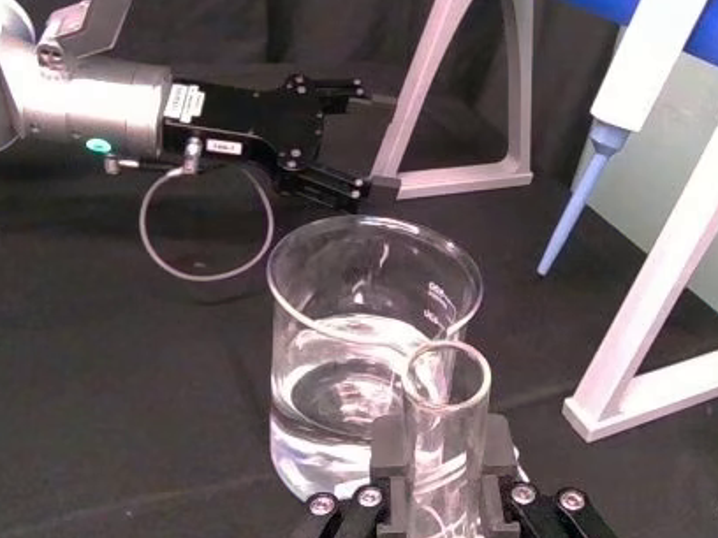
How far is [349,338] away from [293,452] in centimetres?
8.8

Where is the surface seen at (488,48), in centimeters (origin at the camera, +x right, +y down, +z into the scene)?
(18.6, -31.7, 96.5)

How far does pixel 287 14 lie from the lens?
0.859 m

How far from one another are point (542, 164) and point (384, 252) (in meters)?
0.760

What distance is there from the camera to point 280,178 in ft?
1.391

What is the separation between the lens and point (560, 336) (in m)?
0.481

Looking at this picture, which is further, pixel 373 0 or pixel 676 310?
pixel 373 0

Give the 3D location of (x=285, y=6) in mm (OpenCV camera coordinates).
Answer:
(-92, -331, 852)

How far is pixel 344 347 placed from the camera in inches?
10.79

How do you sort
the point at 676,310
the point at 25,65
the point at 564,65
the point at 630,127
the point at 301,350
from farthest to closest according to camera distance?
the point at 564,65 → the point at 676,310 → the point at 25,65 → the point at 630,127 → the point at 301,350

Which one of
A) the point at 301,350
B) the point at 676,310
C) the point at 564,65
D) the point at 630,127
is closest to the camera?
the point at 301,350

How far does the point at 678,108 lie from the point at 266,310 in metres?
0.672

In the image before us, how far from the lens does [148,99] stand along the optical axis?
0.410 m

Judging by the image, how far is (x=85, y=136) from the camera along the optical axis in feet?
1.356

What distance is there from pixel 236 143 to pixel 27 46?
130mm

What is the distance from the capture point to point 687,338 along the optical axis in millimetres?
494

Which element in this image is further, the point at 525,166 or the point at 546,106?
the point at 546,106

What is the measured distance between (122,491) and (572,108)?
2.754ft

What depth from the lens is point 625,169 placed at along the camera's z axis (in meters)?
0.992

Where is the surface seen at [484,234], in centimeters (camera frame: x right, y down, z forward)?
(10.7, -2.9, 58.2)

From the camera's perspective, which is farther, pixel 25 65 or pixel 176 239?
pixel 176 239

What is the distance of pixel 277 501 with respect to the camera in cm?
35.0

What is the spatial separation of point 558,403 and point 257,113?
260 mm
